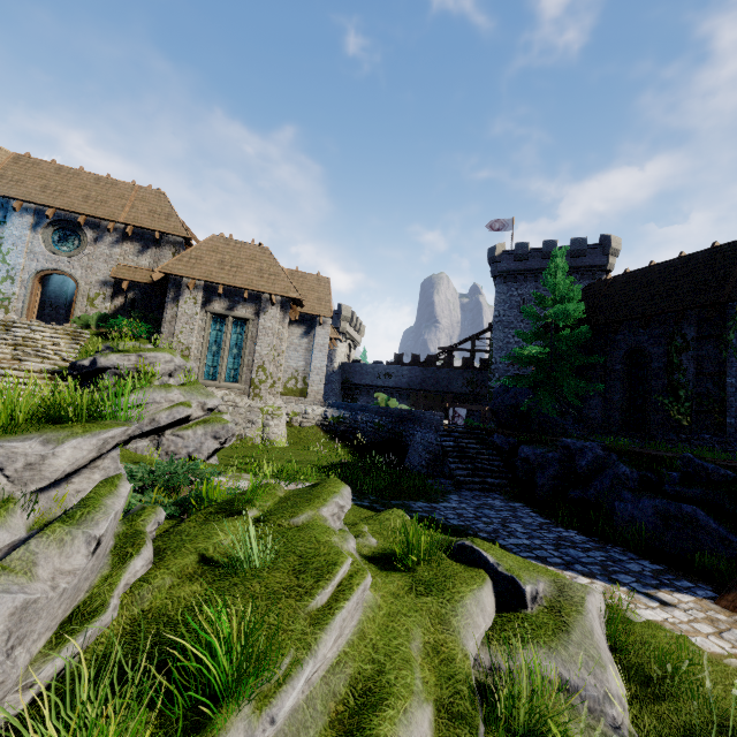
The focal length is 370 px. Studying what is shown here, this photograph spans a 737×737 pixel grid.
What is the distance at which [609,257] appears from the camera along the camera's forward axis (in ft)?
113

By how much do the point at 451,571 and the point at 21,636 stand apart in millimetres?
4640

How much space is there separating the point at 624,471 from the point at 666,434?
26.2 feet

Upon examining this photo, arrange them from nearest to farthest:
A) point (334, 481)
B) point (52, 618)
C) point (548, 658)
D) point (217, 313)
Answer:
point (52, 618) < point (548, 658) < point (334, 481) < point (217, 313)

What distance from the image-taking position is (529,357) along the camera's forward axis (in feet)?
59.6

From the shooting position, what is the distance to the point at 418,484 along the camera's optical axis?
488 inches

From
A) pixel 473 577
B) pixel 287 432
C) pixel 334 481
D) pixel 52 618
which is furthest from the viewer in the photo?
pixel 287 432

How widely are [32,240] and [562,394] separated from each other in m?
28.6

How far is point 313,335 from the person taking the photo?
928 inches

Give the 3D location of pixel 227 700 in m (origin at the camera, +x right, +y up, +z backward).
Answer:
(-1.02, -2.40, -2.66)

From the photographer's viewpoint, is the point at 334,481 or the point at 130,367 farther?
the point at 130,367

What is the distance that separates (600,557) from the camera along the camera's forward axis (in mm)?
7617

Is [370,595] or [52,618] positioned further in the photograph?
[370,595]

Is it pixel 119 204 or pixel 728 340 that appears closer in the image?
pixel 728 340

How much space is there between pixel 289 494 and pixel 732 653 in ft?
22.0

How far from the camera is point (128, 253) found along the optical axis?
2020cm

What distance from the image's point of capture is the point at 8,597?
2703mm

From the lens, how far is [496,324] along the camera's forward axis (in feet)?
126

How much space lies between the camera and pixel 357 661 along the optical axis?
361 cm

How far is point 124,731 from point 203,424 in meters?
10.3

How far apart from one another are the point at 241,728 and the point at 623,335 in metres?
20.8

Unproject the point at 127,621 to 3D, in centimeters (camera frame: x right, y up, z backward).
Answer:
(-244, -256, -373)

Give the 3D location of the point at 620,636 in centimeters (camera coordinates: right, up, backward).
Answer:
(340, -362, -498)
